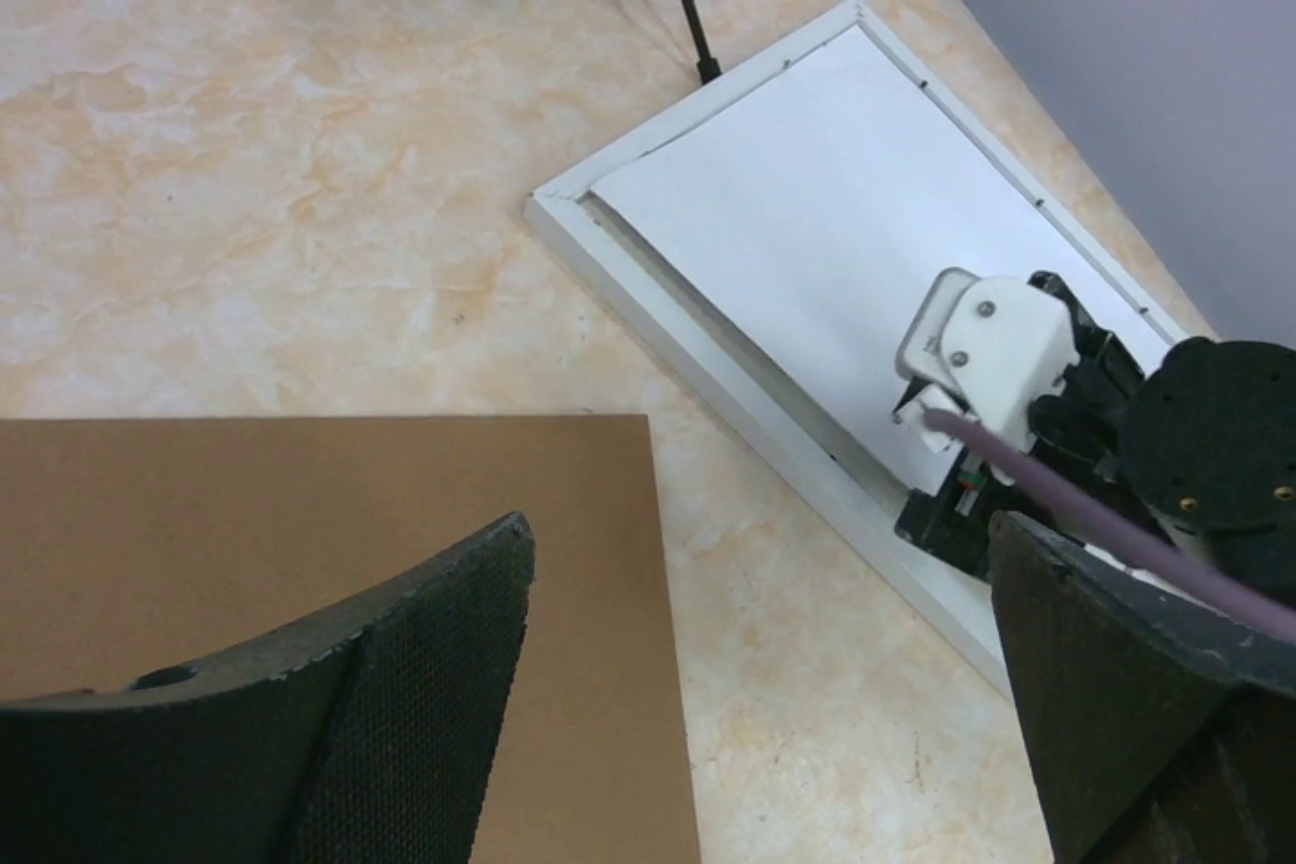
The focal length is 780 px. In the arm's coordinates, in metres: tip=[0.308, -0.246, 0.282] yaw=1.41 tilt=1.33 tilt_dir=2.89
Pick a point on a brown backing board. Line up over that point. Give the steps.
Brown backing board: pixel (184, 530)
Spot straight below the gripper: (561, 691)
Error right in the picture ≈ -0.168 m
Error up in the picture ≈ 0.057 m
Picture right, in the arm's axes = (cos(yaw), sin(yaw)) = (cos(1.41), sin(1.41)) = (0.160, 0.987)
Picture up, in the arm's axes = (-sin(yaw), cos(yaw)) = (-0.987, 0.160)
Move = error right * picture right + error up * picture up = -0.168 * (0.160, 0.987) + 0.057 * (-0.987, 0.160) = (-0.083, -0.157) m
New position = tip + move = (0.308, -0.246) + (-0.083, -0.157) = (0.225, -0.403) m
Distance to move = sqrt((-0.083)^2 + (-0.157)^2) = 0.178 m
Lined up to begin with (within 0.02 m)? 0.178 >= 0.02, so no
